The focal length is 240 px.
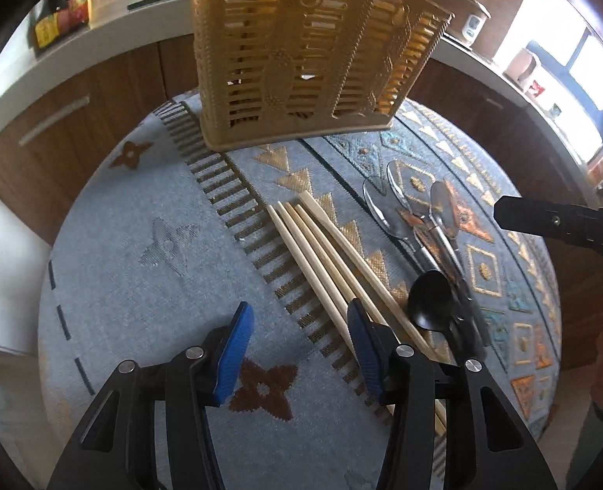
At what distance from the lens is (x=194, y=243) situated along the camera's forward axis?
0.14m

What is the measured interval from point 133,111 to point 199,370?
1.103ft

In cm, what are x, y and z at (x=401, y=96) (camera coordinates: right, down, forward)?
(9.4, -14.0, 18.0)

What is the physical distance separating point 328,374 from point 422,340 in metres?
0.07

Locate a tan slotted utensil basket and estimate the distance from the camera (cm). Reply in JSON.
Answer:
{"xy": [302, 60], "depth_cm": 12.2}

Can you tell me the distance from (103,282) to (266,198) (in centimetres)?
12.9

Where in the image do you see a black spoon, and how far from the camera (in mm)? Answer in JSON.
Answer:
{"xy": [430, 300], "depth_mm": 136}

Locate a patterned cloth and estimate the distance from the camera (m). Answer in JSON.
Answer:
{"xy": [145, 237], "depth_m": 0.135}

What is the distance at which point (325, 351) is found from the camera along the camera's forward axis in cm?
12.8

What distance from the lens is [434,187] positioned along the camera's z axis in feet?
0.65

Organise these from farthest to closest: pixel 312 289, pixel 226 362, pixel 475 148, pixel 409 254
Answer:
pixel 475 148 > pixel 409 254 > pixel 312 289 > pixel 226 362

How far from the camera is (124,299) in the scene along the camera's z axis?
117mm

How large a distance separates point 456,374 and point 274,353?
93 millimetres

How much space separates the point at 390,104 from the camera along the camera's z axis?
188 mm

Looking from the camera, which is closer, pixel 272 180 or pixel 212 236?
pixel 212 236

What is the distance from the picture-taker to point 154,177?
0.15 metres

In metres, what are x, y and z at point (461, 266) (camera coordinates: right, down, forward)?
(0.134, 0.018, 0.169)

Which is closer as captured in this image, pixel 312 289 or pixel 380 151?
pixel 312 289

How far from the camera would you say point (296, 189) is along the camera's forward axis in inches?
6.63

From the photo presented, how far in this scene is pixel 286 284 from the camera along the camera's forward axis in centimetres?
14.0
